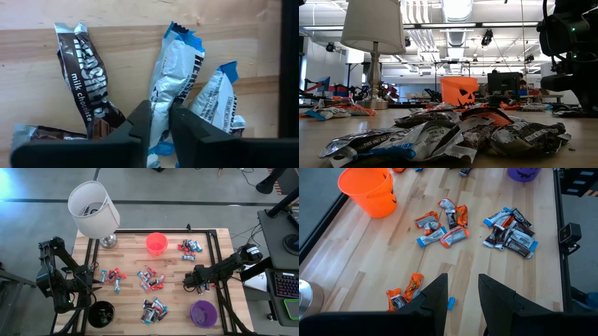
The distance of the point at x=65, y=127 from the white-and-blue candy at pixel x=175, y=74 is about 3 in.
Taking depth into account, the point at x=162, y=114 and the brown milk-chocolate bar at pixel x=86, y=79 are 2 in apart.
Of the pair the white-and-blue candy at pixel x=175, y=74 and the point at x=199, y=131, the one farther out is the white-and-blue candy at pixel x=175, y=74.
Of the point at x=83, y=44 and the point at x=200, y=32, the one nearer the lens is the point at x=83, y=44.
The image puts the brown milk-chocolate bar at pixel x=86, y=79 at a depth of 3 in.
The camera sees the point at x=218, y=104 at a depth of 4 in.
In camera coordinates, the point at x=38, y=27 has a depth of 4 in.
